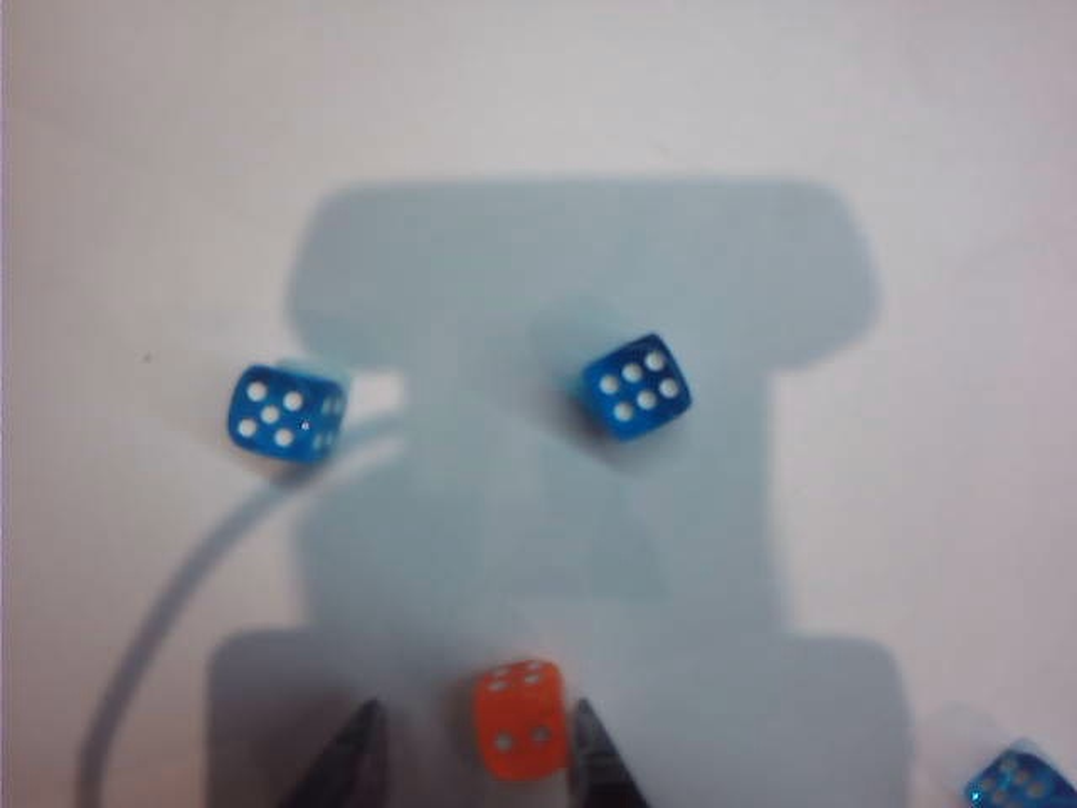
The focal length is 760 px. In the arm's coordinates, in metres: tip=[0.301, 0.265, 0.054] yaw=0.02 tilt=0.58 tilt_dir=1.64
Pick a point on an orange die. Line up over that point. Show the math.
Orange die: pixel (522, 728)
Where the gripper would land: (486, 674)
Gap right in the picture ≈ 0.006 m
Gap up in the picture ≈ -0.006 m
Picture right, in the arm's axes = (cos(yaw), sin(yaw)) = (cos(0.02), sin(0.02)) = (1.000, 0.020)
Picture up, in the arm's axes = (-sin(yaw), cos(yaw)) = (-0.020, 1.000)
Move = gap right * picture right + gap up * picture up = 0.006 * (1.000, 0.020) + (-0.006) * (-0.020, 1.000) = (0.006, -0.006) m
Target = tip + move = (0.301, 0.265) + (0.006, -0.006) = (0.307, 0.259) m
Distance to move = sqrt(0.006^2 + (-0.006)^2) = 0.008 m
Lined up already (within 0.02 m)? 0.008 < 0.02, so yes
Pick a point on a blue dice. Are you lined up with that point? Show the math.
Blue dice: pixel (633, 388)
Where the gripper would land: (486, 674)
Gap right in the picture ≈ 0.020 m
Gap up in the picture ≈ 0.039 m
Picture right, in the arm's axes = (cos(yaw), sin(yaw)) = (cos(0.02), sin(0.02)) = (1.000, 0.020)
Picture up, in the arm's axes = (-sin(yaw), cos(yaw)) = (-0.020, 1.000)
Move = gap right * picture right + gap up * picture up = 0.020 * (1.000, 0.020) + 0.039 * (-0.020, 1.000) = (0.019, 0.039) m
Target = tip + move = (0.301, 0.265) + (0.019, 0.039) = (0.320, 0.304) m
Distance to move = sqrt(0.019^2 + 0.039^2) = 0.043 m
Lined up (within 0.02 m)? 0.043 >= 0.02, so no
